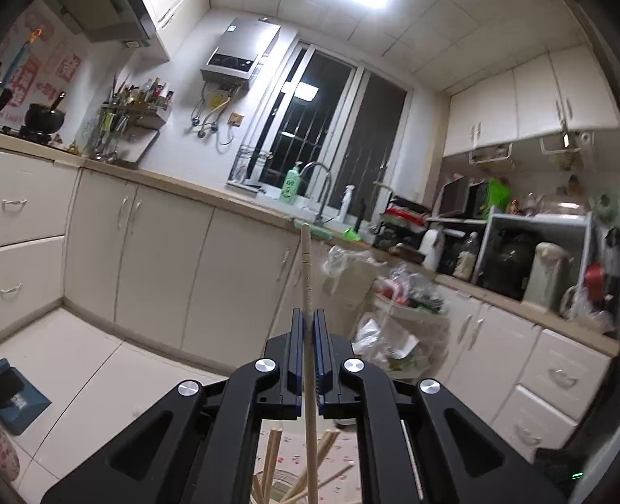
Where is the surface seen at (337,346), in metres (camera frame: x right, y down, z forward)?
(0.011, 0.038, 0.095)

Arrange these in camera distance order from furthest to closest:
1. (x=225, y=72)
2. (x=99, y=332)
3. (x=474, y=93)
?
(x=474, y=93) > (x=225, y=72) > (x=99, y=332)

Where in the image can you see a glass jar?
(284,489)

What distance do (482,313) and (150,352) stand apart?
149.0 cm

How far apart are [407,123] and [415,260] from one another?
1223mm

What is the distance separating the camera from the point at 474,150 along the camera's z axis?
1.268 meters

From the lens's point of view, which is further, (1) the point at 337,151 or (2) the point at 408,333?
(1) the point at 337,151

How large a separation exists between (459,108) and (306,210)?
4.901ft

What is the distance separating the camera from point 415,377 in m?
0.944

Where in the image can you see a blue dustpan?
[15, 395]

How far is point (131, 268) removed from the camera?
867mm

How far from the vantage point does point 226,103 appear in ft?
4.238

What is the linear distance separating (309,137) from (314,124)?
11.5 centimetres

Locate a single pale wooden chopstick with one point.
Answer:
[306,266]

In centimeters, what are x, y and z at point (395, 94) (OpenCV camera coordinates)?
(72.1, -132.2, 168.6)

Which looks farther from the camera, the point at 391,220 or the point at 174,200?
the point at 391,220

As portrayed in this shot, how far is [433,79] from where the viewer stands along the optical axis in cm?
148.8

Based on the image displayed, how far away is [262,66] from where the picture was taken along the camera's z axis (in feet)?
4.349

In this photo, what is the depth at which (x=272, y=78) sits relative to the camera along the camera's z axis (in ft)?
4.625

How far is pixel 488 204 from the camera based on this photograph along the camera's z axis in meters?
1.117
